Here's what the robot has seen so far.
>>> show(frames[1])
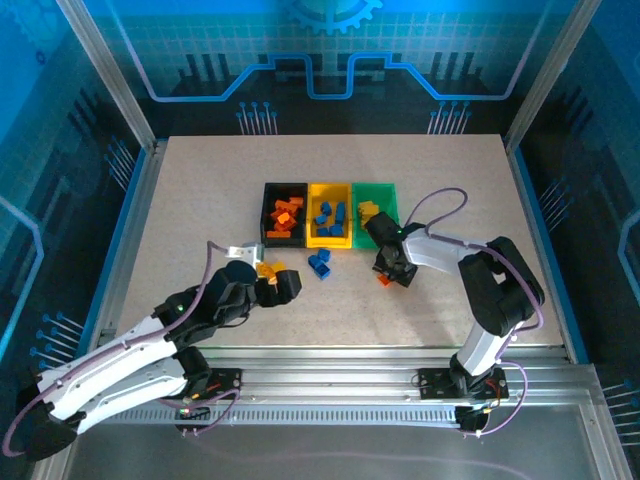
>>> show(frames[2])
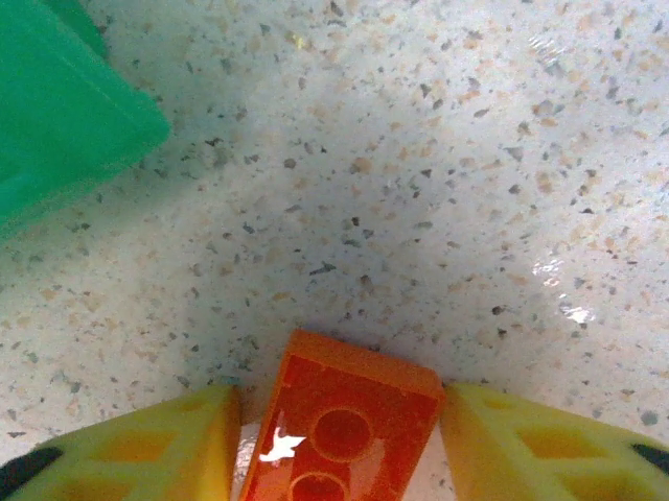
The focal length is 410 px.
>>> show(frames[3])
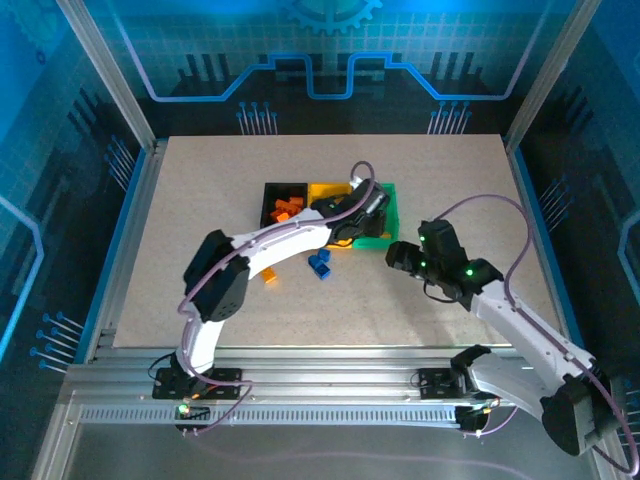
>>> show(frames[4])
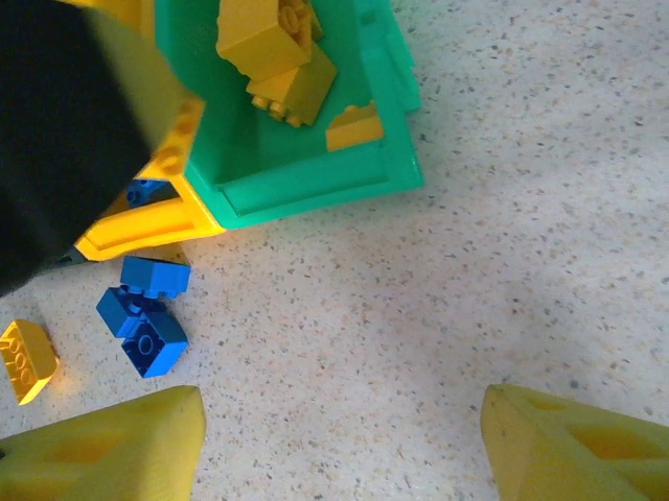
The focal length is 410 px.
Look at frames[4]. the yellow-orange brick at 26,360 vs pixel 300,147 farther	The yellow-orange brick at 26,360
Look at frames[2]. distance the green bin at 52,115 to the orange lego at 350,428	7.2 centimetres
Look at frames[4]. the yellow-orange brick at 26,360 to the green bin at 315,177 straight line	29.8 centimetres
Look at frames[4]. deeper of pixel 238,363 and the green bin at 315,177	Pixel 238,363
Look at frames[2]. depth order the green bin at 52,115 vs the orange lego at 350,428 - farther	The orange lego
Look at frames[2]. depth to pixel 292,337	8.5 centimetres
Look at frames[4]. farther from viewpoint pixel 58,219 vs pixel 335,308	Pixel 335,308
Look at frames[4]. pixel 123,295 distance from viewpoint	27.9 centimetres
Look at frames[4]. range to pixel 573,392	18.3 centimetres
